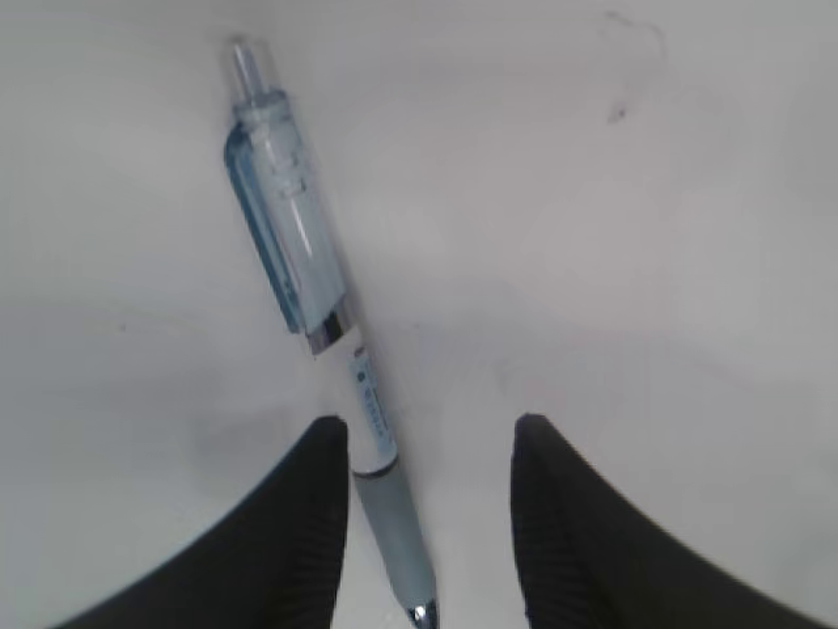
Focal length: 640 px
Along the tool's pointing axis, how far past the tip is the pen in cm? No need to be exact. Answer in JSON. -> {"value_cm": 3}
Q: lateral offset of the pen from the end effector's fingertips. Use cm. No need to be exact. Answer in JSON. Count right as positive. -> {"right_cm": -3}
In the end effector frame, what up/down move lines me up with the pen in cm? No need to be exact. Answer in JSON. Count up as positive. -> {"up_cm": 5}
